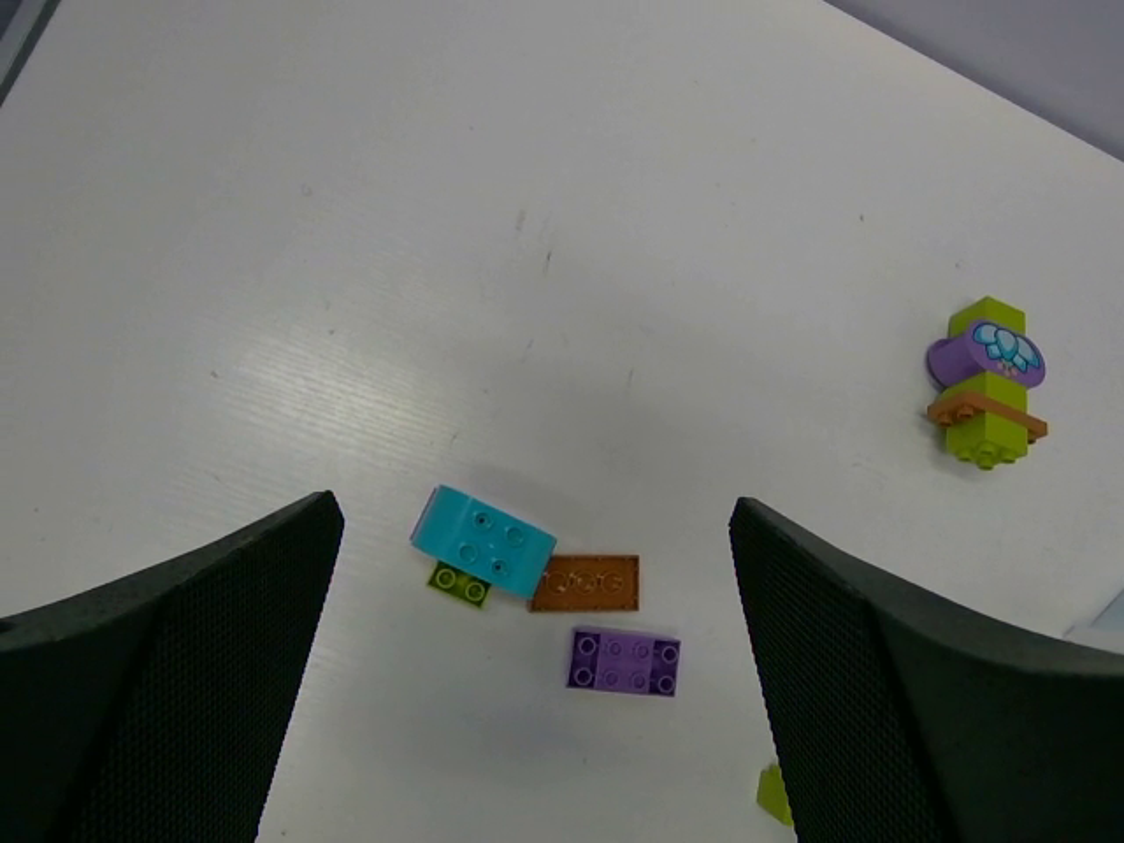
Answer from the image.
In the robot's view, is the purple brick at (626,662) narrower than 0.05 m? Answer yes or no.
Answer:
yes
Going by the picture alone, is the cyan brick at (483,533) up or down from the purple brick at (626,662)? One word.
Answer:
up
